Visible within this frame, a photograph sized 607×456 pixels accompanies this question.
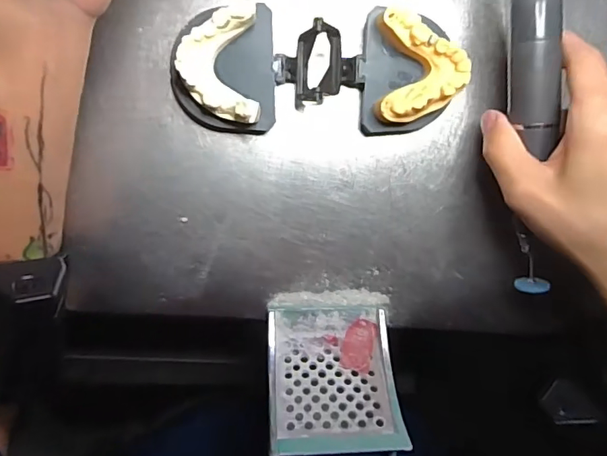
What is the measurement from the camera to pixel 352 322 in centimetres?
31.3

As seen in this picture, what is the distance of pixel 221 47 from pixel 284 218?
0.107 metres

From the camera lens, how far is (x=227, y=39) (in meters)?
0.273

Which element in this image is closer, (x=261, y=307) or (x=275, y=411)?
(x=275, y=411)

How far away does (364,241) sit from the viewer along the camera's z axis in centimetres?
31.5

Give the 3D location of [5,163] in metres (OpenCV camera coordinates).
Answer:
(-0.130, -0.028, 0.217)

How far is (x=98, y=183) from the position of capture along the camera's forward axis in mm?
293

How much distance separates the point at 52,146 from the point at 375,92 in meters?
0.177

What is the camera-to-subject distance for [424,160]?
311 millimetres

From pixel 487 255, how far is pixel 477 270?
0.012m

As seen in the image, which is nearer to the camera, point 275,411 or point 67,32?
point 67,32

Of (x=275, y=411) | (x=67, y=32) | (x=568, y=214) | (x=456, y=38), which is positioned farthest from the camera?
(x=456, y=38)

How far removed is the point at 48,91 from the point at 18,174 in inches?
1.57

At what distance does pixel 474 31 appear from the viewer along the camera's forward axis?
306 millimetres

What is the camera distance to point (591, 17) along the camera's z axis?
1.026 ft

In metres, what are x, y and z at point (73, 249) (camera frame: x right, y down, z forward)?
(-0.138, 0.013, 0.298)

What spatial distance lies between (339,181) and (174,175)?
0.101 m

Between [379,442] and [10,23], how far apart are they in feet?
0.853

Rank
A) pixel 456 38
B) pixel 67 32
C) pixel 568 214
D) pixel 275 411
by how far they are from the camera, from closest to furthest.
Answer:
pixel 67 32 < pixel 568 214 < pixel 275 411 < pixel 456 38

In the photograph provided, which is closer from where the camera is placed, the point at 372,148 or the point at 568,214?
the point at 568,214

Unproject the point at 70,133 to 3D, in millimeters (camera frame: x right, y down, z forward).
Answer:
(-114, -46, 241)

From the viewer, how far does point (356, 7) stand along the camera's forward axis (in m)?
0.299

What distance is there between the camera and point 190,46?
26.6cm
